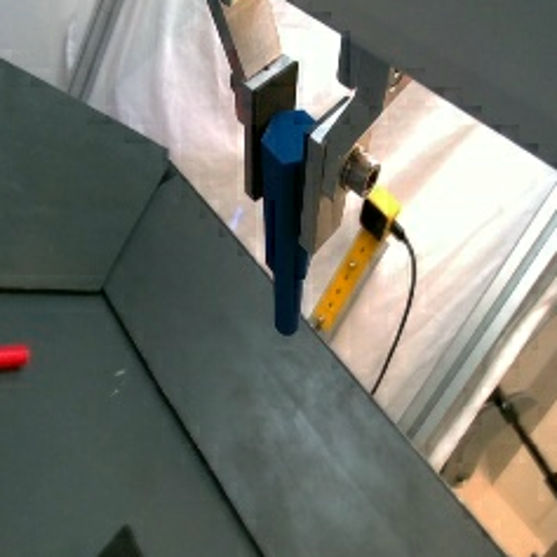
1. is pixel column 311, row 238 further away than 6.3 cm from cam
Yes.
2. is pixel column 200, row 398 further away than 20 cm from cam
Yes.
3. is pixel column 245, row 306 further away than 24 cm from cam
Yes.
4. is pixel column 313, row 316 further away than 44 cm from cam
Yes.
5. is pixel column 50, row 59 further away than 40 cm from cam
Yes.
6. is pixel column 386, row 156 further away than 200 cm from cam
No.
